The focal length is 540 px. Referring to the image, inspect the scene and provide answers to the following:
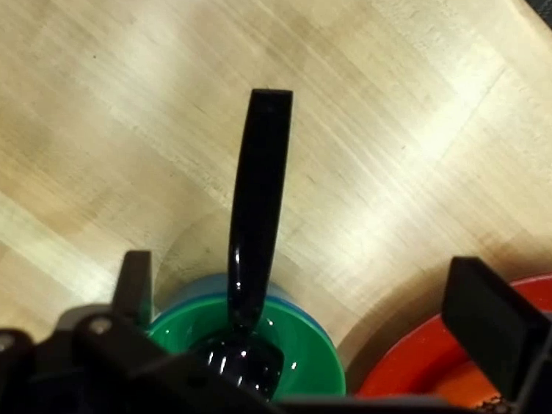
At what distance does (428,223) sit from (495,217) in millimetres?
38

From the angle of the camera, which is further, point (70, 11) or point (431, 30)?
point (431, 30)

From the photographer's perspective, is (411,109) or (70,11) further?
(411,109)

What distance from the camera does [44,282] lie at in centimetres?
32.2

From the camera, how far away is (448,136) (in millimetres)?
316

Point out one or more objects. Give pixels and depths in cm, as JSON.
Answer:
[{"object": "black spoon", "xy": [259, 199], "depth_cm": 23.3}, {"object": "green bowl", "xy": [312, 360], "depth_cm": 32.0}, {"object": "tabletop", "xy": [25, 96], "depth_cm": 28.4}]

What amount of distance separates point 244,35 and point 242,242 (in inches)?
4.50

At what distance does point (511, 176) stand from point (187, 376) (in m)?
0.285

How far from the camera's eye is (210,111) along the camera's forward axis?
0.298 metres

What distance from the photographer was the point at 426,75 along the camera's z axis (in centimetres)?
30.3

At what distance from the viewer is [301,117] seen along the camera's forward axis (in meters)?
0.304

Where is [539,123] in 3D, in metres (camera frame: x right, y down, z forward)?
(0.142, -0.046, 0.319)

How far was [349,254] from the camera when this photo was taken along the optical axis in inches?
13.22

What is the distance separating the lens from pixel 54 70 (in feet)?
0.923

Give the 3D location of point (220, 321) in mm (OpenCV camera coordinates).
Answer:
(-34, 69, 322)

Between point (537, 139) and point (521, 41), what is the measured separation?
2.19 inches

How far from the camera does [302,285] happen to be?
340mm
